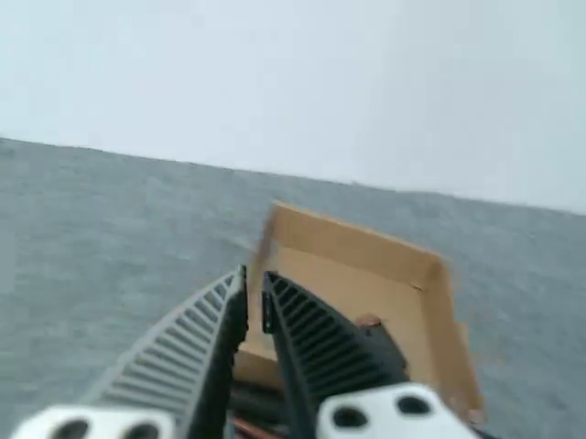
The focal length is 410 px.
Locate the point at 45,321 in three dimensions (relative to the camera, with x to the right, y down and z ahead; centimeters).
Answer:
(-16.8, 6.7, 28.3)

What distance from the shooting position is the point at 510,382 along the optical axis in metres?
0.347

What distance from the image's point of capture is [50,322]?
283 millimetres

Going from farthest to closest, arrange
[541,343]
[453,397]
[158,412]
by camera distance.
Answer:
[541,343] > [453,397] > [158,412]

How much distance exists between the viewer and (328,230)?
0.387 metres

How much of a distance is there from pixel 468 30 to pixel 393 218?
22.3cm

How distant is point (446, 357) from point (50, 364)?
273mm

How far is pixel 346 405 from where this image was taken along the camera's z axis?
7.6cm

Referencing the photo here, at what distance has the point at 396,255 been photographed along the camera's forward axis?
39.1cm

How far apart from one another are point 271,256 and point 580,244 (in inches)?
17.81

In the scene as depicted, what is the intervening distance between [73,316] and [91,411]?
0.811 ft

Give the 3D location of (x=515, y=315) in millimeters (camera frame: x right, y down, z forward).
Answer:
(224, 92, 417)

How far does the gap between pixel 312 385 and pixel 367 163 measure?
0.488 metres

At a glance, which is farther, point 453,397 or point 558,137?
point 558,137

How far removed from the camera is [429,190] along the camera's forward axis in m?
0.588

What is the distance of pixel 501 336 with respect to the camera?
0.388 metres

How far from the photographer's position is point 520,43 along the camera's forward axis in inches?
18.69

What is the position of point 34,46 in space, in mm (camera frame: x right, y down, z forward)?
(-248, -171, 397)

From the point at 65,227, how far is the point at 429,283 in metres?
0.331

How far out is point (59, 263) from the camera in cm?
32.9

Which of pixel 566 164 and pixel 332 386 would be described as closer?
pixel 332 386

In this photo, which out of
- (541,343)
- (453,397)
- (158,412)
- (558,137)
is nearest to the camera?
(158,412)
